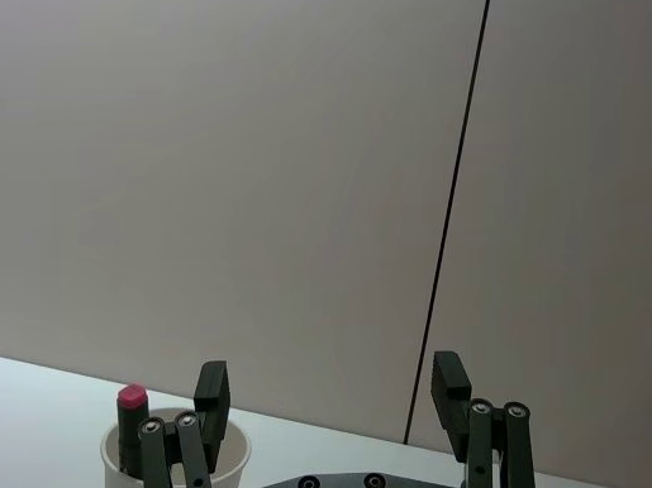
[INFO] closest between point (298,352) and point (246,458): point (246,458)
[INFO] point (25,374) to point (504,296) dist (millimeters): 537
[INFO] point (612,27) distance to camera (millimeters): 465
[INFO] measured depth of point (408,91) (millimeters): 500
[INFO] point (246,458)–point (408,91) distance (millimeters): 370
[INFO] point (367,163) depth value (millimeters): 518
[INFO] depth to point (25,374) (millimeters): 564
